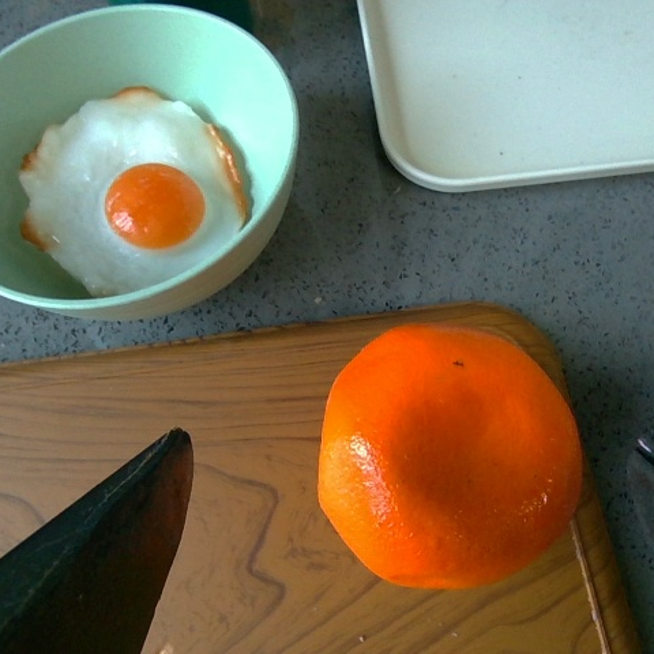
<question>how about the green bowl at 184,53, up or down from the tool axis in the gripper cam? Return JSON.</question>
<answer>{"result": "up"}</answer>
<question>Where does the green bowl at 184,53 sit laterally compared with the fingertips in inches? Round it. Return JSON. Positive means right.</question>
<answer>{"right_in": -3}</answer>
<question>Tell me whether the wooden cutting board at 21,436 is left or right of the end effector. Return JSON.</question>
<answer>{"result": "left"}</answer>
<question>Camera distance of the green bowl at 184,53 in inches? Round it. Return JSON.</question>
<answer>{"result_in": 9}</answer>
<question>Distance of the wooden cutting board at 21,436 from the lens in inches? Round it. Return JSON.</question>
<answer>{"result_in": 8}</answer>
